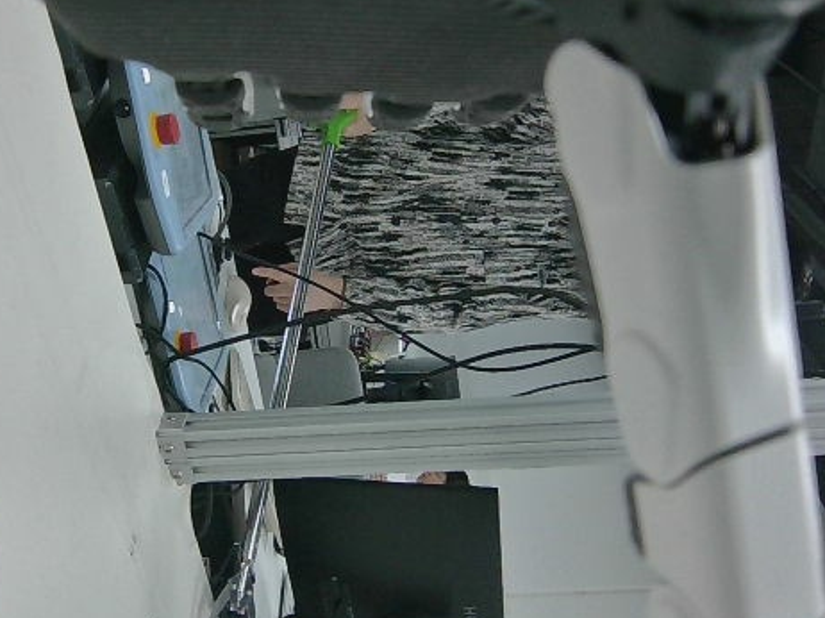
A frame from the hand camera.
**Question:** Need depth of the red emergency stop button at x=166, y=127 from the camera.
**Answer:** 713 millimeters

